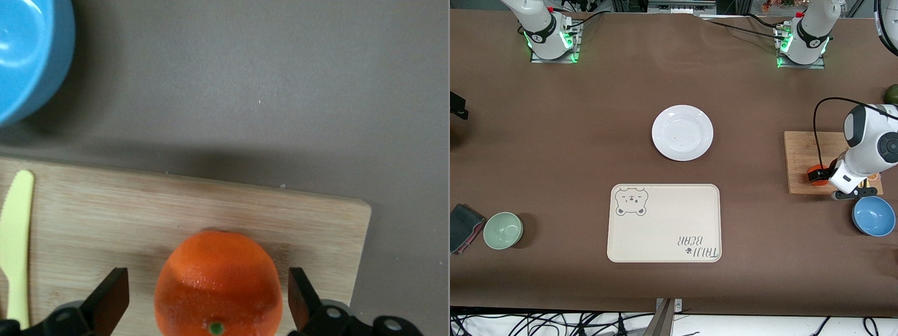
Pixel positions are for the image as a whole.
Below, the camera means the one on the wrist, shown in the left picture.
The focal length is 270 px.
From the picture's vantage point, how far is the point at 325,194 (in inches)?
7.77

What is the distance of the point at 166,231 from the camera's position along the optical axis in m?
0.188

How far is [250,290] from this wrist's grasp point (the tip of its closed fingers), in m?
0.034

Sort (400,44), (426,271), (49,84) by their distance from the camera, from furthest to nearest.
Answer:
(426,271) > (400,44) > (49,84)

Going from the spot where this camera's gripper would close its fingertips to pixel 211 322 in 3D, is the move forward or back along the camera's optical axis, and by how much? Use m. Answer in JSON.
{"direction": "back", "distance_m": 0.031}

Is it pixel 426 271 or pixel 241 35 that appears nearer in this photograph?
pixel 241 35

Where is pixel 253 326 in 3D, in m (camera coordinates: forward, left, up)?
(0.136, -0.014, -0.079)

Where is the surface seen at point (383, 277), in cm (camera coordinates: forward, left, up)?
(20.9, -12.2, -8.3)

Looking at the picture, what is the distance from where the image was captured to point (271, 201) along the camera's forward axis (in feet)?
0.602

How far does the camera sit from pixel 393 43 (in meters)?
0.180

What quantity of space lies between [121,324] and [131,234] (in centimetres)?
7.3

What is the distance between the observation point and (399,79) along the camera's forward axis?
0.183m

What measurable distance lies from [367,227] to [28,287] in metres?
0.246

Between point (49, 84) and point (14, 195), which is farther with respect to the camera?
point (14, 195)

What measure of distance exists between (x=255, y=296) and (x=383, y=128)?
0.144 metres

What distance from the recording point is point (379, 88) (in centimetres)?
18.5

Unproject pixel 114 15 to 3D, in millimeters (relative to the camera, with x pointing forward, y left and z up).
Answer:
(178, 74, 103)

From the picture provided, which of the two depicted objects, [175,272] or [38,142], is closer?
[175,272]

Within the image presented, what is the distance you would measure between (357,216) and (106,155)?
0.181 metres

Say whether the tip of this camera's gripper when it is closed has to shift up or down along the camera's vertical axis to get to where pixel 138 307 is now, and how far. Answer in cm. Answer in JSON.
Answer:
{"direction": "down", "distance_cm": 3.9}

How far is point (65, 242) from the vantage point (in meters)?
0.190

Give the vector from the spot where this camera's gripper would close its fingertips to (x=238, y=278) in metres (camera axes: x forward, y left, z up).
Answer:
(-0.024, -0.017, 0.007)

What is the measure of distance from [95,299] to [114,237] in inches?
2.97

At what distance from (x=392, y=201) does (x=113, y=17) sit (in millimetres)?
234

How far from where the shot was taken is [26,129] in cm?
19.1

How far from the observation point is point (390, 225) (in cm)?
20.1

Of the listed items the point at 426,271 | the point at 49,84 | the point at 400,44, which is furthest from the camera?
the point at 426,271
